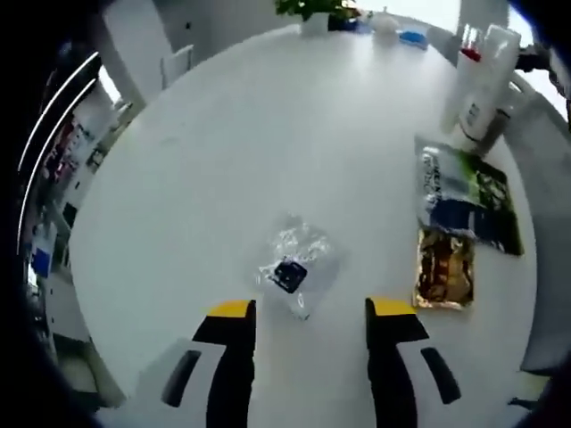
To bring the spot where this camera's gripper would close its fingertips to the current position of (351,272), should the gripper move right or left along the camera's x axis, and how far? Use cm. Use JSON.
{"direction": "right", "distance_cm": 3.7}

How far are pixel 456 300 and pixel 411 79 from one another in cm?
39.5

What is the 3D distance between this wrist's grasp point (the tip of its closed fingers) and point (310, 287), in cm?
1.2

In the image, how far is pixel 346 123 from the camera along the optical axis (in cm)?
20.6

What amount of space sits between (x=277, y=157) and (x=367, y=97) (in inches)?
6.80

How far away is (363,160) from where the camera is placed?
17.8cm

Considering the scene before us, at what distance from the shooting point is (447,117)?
200 millimetres

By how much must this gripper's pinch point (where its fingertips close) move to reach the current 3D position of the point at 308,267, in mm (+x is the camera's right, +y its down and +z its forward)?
(6, -14, 17)

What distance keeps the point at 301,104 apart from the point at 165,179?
0.224m

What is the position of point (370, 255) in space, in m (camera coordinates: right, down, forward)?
(0.051, 0.027, 0.138)

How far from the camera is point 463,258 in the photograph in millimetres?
120

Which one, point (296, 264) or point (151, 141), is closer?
point (296, 264)

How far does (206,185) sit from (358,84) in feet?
0.937

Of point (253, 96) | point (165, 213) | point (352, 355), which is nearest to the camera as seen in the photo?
point (352, 355)

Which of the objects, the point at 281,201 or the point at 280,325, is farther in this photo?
the point at 281,201

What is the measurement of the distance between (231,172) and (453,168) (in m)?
0.251

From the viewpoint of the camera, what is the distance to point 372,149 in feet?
0.598

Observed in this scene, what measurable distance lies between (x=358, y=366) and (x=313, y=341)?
0.039m

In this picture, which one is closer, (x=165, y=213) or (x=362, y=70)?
(x=165, y=213)

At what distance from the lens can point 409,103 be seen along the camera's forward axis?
0.217m

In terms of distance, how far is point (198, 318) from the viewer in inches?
5.19

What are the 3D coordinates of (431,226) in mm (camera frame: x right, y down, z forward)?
(110, 6, 138)

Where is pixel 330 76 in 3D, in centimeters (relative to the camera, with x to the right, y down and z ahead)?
(4.9, -26.7, 27.6)

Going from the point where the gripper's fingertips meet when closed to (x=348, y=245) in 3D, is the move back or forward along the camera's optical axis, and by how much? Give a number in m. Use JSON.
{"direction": "forward", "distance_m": 0.020}

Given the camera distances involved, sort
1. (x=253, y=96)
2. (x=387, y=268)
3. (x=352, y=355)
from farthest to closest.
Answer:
(x=253, y=96), (x=387, y=268), (x=352, y=355)

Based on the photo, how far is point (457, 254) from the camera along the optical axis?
123mm

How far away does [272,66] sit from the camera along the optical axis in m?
0.342
